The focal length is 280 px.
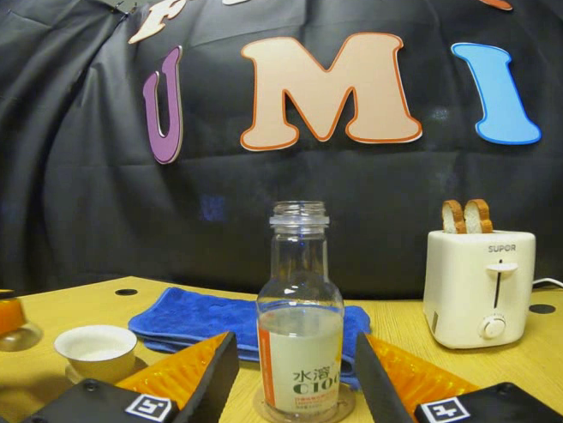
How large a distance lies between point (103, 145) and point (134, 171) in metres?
0.208

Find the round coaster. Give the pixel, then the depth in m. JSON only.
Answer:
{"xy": [305, 417], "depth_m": 0.159}

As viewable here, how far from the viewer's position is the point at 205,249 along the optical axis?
24.63 inches

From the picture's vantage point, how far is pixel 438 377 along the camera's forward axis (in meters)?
0.078

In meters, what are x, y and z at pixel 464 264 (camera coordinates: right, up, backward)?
(0.206, -0.068, -0.252)

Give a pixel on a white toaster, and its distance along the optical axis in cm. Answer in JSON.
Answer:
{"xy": [480, 287], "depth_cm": 23.5}

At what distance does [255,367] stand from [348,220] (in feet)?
1.124

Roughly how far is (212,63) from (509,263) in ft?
2.511

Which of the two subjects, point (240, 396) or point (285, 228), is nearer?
point (285, 228)

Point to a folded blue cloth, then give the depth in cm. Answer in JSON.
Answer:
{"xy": [186, 315], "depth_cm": 38.0}

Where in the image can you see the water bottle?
(299, 351)

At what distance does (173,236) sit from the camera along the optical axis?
2.136ft

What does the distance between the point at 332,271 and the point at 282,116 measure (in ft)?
1.228

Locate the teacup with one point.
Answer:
(96, 347)

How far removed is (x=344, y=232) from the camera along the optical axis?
20.21 inches

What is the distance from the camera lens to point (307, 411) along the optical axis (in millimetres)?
158

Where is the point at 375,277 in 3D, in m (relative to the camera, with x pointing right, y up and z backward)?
(0.190, -0.152, -0.513)

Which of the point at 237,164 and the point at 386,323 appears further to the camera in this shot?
the point at 237,164

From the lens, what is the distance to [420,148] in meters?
0.454

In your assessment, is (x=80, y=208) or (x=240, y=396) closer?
(x=240, y=396)

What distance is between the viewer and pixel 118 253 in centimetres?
72.1

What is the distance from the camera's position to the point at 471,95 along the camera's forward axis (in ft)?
1.355
